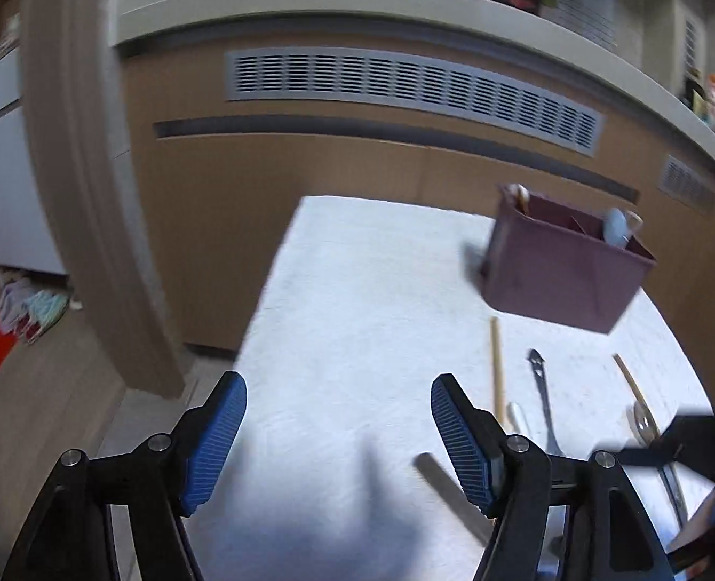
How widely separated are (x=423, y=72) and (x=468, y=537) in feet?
1.63

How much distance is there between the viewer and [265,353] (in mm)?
242

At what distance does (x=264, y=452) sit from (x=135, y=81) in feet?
1.86

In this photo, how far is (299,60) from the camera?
36.6 centimetres

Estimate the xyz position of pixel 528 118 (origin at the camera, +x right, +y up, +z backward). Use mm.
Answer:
(260, 254, -394)

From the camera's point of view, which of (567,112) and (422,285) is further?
(567,112)

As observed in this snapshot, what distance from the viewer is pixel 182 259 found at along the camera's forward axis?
0.58 metres

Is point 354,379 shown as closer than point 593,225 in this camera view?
Yes

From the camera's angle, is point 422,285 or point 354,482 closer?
point 354,482

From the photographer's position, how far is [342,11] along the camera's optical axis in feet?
1.00

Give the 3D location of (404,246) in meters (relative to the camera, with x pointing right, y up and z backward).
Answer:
(0.056, 0.051, -0.384)

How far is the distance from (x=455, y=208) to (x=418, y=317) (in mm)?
279

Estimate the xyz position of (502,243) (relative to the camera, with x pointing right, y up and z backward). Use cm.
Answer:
(13.8, 4.4, -28.8)

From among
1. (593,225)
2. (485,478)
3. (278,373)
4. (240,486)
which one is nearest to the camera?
(485,478)

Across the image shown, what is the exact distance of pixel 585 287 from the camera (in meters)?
0.27

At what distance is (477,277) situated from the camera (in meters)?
0.35

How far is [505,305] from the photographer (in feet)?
1.01

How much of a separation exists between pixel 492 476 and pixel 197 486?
0.07 meters

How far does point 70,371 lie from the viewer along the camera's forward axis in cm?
69.0

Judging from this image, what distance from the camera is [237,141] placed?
44.2 centimetres

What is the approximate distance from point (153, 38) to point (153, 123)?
153 mm

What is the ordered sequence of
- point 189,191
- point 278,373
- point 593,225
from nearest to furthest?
point 278,373 < point 593,225 < point 189,191

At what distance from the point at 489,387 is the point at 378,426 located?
0.316ft
